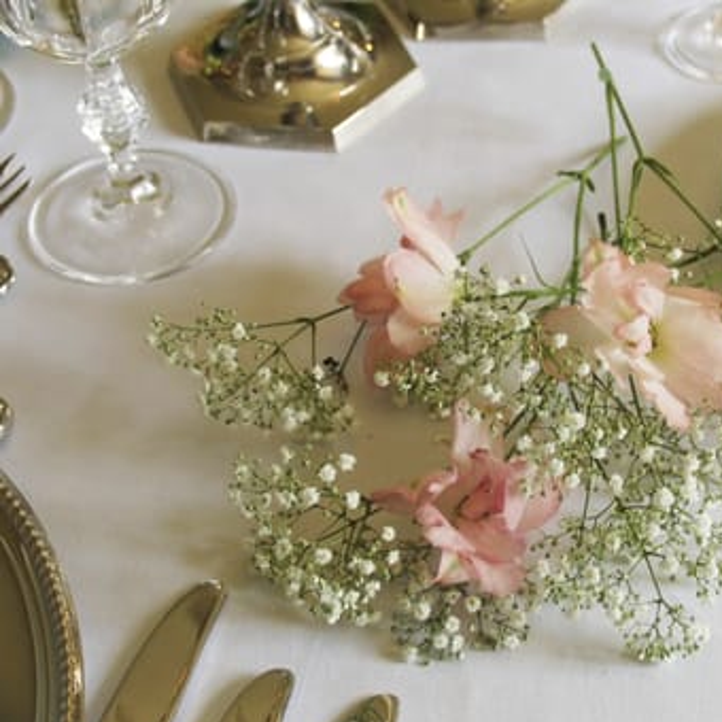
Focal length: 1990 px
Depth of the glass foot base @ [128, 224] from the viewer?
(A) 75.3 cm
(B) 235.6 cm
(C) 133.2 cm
A

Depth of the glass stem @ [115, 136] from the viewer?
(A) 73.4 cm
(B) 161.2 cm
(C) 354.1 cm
A

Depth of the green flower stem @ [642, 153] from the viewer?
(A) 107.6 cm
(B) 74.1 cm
B

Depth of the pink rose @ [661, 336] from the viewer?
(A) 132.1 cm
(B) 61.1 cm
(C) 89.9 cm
B

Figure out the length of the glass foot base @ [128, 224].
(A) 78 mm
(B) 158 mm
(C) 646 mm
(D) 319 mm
A

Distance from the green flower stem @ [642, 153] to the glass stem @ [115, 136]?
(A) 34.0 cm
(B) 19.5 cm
B

